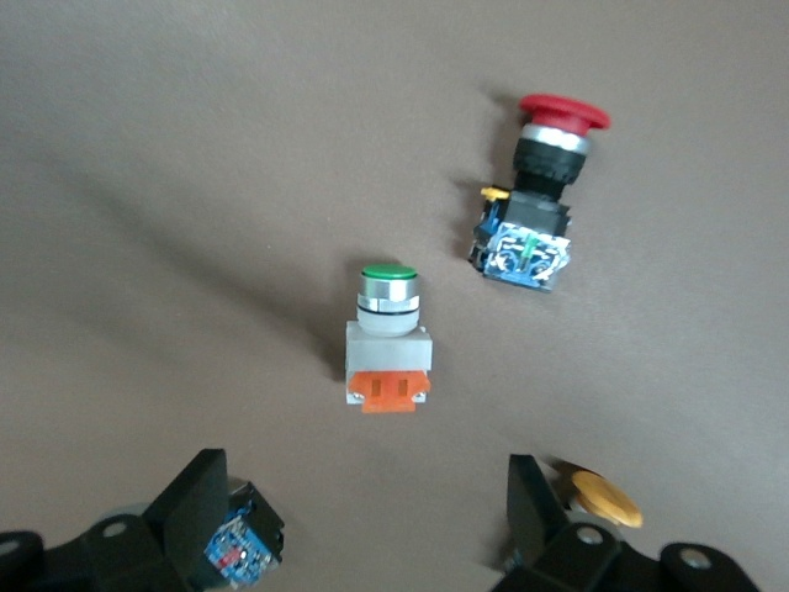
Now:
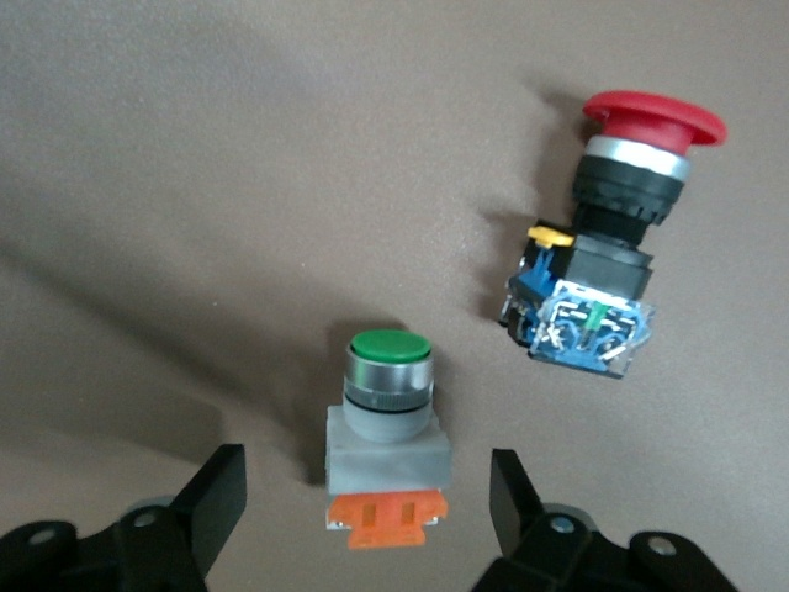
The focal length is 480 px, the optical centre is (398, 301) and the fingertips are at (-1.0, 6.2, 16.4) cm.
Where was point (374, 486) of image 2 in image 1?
[379, 366]
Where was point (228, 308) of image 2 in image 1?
[276, 250]
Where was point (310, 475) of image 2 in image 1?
[334, 373]
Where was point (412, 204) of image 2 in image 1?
[403, 176]
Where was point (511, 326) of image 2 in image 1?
[473, 260]
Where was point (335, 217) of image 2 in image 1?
[349, 186]
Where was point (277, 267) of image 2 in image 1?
[310, 221]
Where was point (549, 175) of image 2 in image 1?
[500, 153]
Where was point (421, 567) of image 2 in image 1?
[417, 448]
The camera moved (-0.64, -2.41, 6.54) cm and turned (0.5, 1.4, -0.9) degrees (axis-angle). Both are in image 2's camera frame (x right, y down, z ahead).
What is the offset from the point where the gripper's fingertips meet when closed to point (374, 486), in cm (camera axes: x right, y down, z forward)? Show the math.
In image 1: (379, 366)
Lens distortion: small
Without the rotation = (379, 366) rotated by (-0.5, -1.4, 0.9) degrees = (366, 370)
Shift in y = 370 - 486 = -116 px
Pixels from centre = 370 - 301 = 69 px
Depth = (focal length * move down - pixels from centre * move ahead) / shift = (480 * (-2.41) - 69 * 6.54) / (-116) = (-1156.8 - 451.26) / (-116) = -1608.06 / (-116) = 13.9 cm
Right of the camera = (x - centre x) * depth / focal length = (374 - 398) * 13.9 / 480 = -0.7 cm
Down from the camera = (y - centre y) * depth / focal length = (486 - 301) * 13.9 / 480 = 5.4 cm
Offset = (right, down, depth) - fingertips = (-0.7, 5.4, 13.9) - (-1.0, 6.2, 16.4) = (0.3, -0.8, -2.5) cm
Would closing now pinch that exact spot? maybe
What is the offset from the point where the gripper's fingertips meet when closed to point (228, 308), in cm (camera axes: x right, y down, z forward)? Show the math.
In image 1: (276, 250)
Lens distortion: small
Without the rotation = (276, 250) rotated by (-0.5, -1.4, 0.9) degrees = (264, 252)
Shift in y = 252 - 308 = -56 px
Pixels from centre = 252 - 301 = -49 px
Depth = (focal length * move down - pixels from centre * move ahead) / shift = (480 * (-2.41) - (-49) * 6.54) / (-56) = (-1156.8 - (-320.46)) / (-56) = -836.34 / (-56) = 14.9 cm
Right of the camera = (x - centre x) * depth / focal length = (228 - 398) * 14.9 / 480 = -5.3 cm
Down from the camera = (y - centre y) * depth / focal length = (308 - 301) * 14.9 / 480 = 0.2 cm
Offset = (right, down, depth) - fingertips = (-5.3, 0.2, 14.9) - (-1.0, 6.2, 16.4) = (-4.3, -6.0, -1.5) cm
Would closing now pinch that exact spot? no
